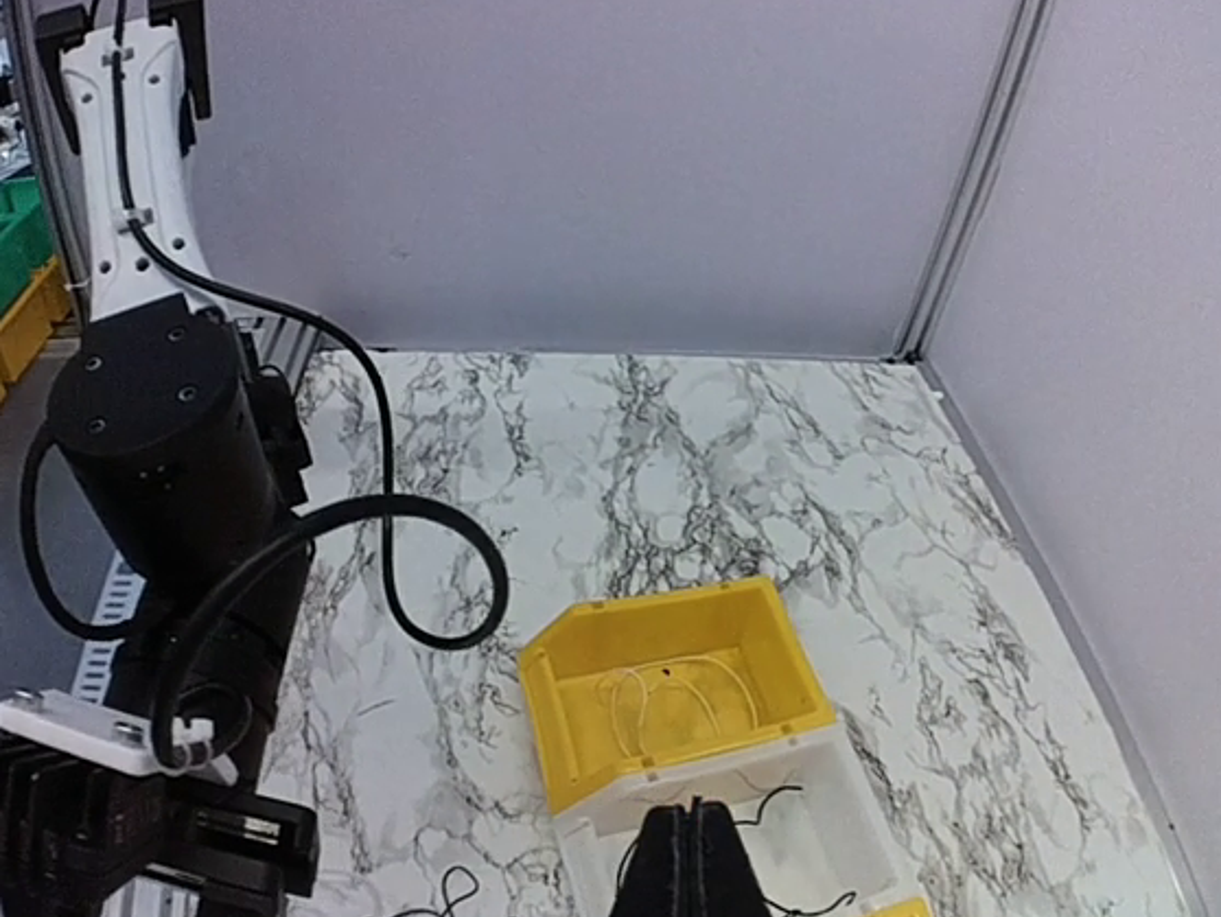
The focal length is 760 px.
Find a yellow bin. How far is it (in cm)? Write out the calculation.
Pixel: (683, 677)
Endpoints: (533, 721), (795, 635)
Size in the image = √((795 - 533)² + (721 - 635)²) = 276 px
Actual size ≈ 18.0 cm
Distance from the camera = focal length × actual size / size in the image = 760 × 18.0 / 276 = 49.6 cm
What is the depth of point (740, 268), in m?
0.851
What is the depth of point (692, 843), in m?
0.080
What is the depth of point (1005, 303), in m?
0.767
